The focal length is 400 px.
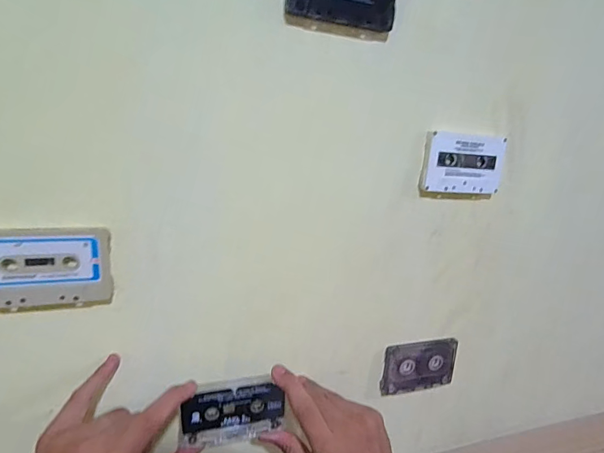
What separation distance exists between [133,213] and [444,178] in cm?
31.5

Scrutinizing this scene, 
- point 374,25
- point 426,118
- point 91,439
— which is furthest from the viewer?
point 426,118

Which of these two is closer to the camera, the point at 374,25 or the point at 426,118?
the point at 374,25

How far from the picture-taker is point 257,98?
0.37 m

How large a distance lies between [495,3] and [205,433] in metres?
0.53

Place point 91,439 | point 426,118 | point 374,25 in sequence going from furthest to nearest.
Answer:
point 426,118, point 374,25, point 91,439

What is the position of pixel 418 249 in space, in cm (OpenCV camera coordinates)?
(13.6, 2.7, 46.3)

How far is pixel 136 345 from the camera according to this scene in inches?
15.66

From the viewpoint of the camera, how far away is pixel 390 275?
18.17 inches

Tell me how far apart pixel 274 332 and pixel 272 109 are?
230 millimetres

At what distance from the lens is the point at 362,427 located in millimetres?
375

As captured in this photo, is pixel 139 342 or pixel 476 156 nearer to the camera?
pixel 139 342

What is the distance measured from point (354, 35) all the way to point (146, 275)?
0.974 ft

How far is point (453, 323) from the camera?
0.52 metres

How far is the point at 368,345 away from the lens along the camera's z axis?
1.569 feet

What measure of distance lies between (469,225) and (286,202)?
228 millimetres

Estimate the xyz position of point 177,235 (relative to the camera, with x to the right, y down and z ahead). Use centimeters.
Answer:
(-11.6, 0.8, 38.3)

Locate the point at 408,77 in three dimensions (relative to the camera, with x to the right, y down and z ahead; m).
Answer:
(0.107, -0.150, 0.401)

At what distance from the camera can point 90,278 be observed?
1.158 ft

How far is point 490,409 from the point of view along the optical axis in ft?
1.93

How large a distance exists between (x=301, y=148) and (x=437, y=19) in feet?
0.63

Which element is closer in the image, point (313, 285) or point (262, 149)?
point (262, 149)

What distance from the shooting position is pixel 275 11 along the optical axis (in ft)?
1.13
